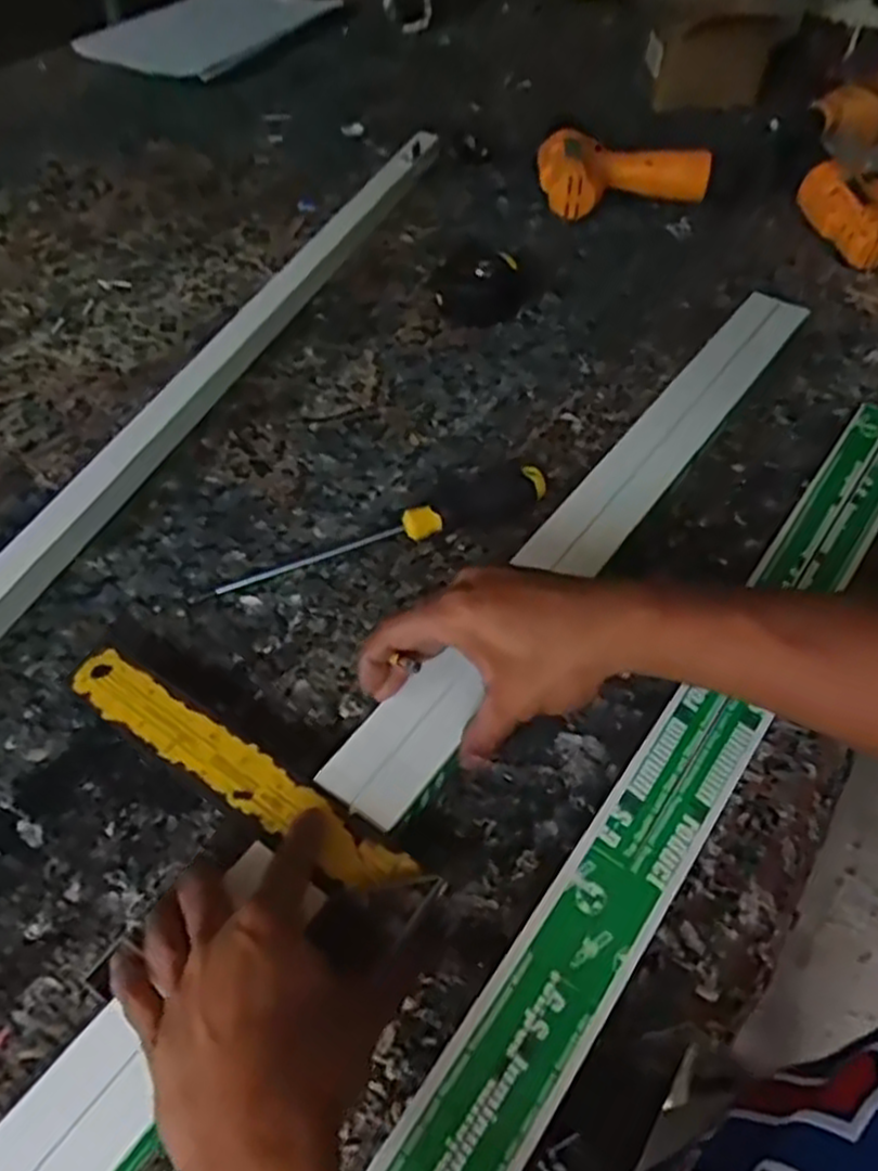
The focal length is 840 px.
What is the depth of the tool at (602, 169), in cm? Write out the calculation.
Edges: (536, 165), (706, 194)
Real size parallel to the image plane ~ 17.5 cm
Size in the image = sqrt((706 - 536)**2 + (194 - 165)**2) = 172 px
Depth = focal length * real size / size in the image = 840 * 17.5 / 172 = 85.5 cm
